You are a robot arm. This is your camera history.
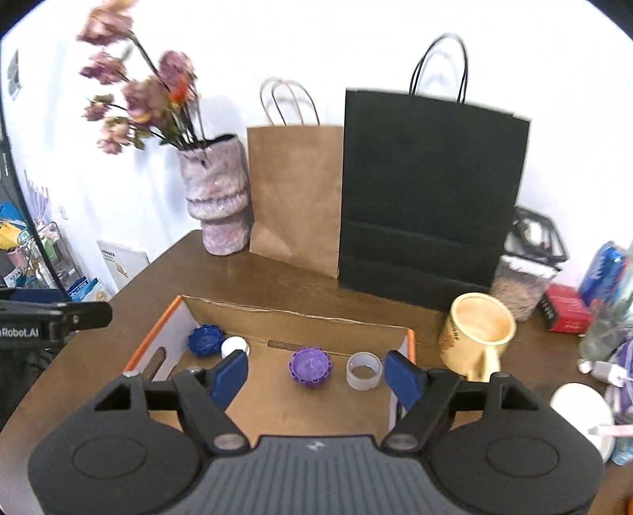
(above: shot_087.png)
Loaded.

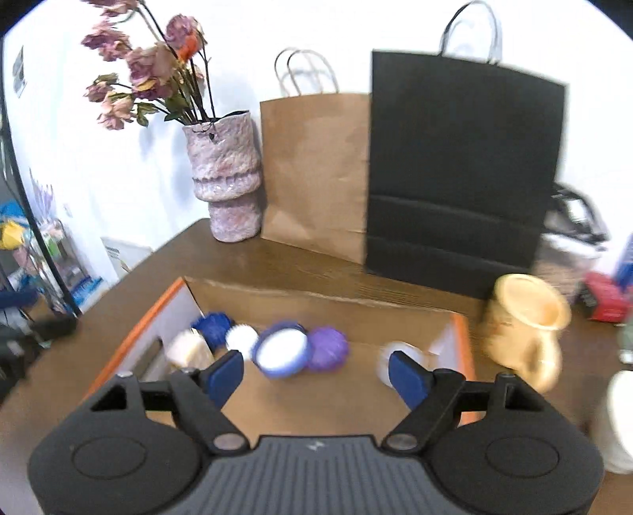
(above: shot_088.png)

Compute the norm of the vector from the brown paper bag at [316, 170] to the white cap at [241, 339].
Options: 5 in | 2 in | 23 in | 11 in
11 in
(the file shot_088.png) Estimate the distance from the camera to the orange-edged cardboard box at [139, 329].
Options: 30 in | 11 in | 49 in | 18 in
11 in
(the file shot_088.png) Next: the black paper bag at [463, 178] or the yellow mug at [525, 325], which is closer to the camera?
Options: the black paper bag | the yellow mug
the yellow mug
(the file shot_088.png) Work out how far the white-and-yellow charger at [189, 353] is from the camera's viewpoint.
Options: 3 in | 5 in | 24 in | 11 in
11 in
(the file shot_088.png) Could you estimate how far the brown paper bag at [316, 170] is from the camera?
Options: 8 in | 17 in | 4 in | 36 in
17 in
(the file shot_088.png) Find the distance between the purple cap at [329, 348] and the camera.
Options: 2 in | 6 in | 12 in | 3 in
12 in
